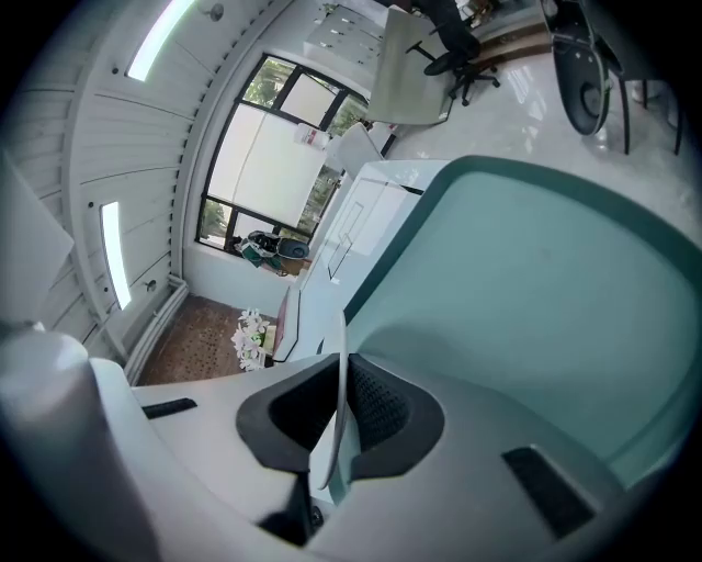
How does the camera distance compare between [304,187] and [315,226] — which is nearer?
[304,187]

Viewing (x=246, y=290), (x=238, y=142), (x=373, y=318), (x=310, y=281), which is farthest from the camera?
(x=246, y=290)

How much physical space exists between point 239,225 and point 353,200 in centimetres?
321.4

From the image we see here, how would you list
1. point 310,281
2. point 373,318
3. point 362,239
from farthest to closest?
point 310,281 → point 362,239 → point 373,318

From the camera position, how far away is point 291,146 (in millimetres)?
2262

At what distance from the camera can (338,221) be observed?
0.474m

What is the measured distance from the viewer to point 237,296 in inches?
130.52

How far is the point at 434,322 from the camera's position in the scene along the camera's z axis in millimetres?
124

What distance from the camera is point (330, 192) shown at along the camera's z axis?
112.20 inches

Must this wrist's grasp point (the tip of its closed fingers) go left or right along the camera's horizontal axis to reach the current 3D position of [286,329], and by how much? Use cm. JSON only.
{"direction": "left", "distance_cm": 17.5}

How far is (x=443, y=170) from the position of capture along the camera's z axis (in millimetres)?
141

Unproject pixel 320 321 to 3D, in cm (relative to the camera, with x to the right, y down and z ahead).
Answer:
(-6.0, 9.8, 35.9)

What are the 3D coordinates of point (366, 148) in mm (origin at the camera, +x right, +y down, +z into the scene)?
(69, -468, 520)

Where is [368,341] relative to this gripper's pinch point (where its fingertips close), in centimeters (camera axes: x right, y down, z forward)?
(3.1, 2.5, 8.3)

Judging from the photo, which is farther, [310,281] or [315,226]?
[315,226]

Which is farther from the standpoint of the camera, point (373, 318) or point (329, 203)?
point (329, 203)

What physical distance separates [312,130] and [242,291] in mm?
3272

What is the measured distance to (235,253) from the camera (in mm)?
2991

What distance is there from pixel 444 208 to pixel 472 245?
0.056 m

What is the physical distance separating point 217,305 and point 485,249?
439.5 cm

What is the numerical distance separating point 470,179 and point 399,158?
2387 mm

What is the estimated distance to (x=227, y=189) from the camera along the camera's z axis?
236.4 centimetres

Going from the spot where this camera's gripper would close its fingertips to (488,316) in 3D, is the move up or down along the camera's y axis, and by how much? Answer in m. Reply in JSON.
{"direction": "up", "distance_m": 0.027}

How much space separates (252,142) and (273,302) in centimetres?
319.6

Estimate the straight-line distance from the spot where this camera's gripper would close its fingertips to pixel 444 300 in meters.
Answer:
0.092

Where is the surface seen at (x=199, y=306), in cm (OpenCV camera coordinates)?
(-321.5, 65.2, 285.8)

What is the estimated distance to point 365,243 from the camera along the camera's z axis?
0.289 metres
